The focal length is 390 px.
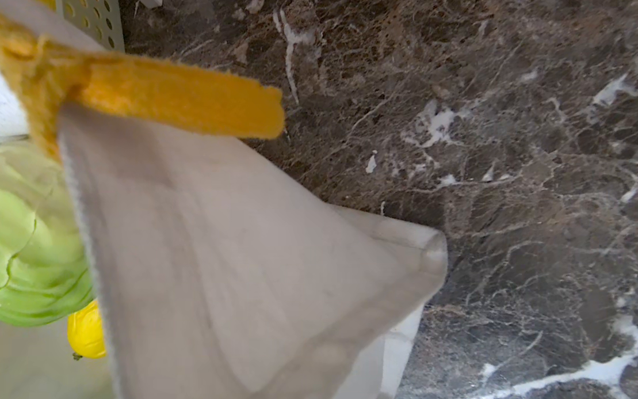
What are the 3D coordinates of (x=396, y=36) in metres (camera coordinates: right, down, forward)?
(0.050, -0.104, 0.285)

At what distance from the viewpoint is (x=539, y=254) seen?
26.0 cm

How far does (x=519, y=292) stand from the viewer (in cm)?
25.9

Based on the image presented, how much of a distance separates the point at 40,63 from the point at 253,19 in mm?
262

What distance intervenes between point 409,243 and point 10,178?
228 mm

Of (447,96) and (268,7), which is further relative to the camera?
(268,7)

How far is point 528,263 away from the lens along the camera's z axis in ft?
0.854

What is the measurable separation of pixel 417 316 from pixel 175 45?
26.9 centimetres

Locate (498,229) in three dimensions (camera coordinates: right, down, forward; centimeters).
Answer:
(10.8, 1.8, 26.4)

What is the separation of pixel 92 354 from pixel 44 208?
0.137m

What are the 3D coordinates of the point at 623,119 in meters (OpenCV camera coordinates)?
(0.170, -0.042, 0.260)

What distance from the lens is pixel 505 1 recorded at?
0.906 feet

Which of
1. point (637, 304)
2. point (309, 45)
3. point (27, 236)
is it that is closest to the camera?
point (27, 236)

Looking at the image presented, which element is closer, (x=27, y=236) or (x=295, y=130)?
(x=27, y=236)

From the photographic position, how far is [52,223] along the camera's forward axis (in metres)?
0.157

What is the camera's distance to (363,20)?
290 millimetres

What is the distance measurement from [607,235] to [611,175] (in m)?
0.032

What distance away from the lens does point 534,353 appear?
0.255 m

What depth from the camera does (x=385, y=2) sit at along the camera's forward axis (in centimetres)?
28.8

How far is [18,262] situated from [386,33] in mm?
260

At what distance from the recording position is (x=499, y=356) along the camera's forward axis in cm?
25.8

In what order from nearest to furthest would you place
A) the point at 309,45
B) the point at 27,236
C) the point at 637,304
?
1. the point at 27,236
2. the point at 637,304
3. the point at 309,45
